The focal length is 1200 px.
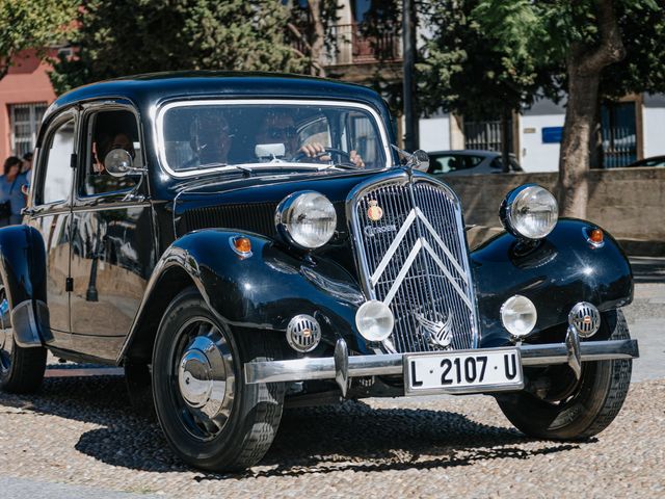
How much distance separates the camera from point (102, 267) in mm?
6688

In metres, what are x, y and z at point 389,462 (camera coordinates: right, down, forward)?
(0.26, 0.98, 5.58)

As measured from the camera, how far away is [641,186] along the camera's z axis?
2080 cm

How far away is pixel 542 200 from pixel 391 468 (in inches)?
59.3

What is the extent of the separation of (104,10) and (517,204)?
811 inches

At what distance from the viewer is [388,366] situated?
504 cm

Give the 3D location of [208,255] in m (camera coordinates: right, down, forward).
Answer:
(-0.54, 0.02, 5.27)

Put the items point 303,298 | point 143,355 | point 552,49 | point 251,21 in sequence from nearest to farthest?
point 303,298, point 143,355, point 552,49, point 251,21

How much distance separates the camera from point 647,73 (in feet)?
80.6

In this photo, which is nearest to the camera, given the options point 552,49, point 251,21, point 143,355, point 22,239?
point 143,355

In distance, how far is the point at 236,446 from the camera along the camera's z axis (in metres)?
5.13

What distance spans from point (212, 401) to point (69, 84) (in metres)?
23.7

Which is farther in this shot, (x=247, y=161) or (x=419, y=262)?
(x=247, y=161)

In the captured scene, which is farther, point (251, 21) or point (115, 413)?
point (251, 21)

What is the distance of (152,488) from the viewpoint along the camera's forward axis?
5.06m

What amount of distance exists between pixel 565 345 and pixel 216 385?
1.57 metres

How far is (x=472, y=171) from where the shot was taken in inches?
1188

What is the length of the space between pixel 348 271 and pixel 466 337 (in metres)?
0.62

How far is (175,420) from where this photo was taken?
549cm

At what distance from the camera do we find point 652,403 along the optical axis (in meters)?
6.97

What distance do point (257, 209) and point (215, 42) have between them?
19.4m

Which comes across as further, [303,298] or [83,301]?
[83,301]

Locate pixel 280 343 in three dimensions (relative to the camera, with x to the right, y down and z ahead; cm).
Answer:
(-22, 40, 514)
